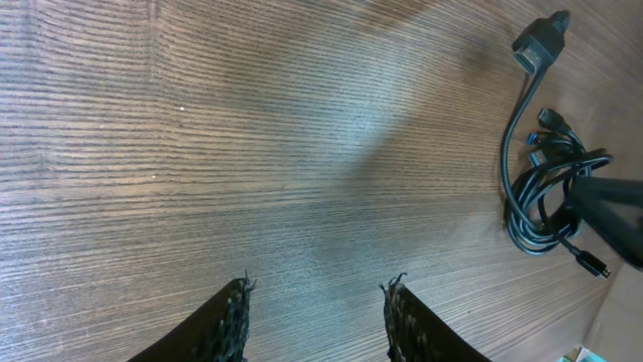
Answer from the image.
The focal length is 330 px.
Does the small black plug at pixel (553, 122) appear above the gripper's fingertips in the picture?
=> Yes.
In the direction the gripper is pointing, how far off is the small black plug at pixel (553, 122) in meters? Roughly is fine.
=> 0.23m from the fingertips.
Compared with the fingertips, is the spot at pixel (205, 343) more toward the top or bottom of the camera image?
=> The spot at pixel (205, 343) is nearer the bottom of the camera image than the fingertips.
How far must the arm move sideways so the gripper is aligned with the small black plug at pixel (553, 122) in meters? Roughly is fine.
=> It's 0.22m to the right.
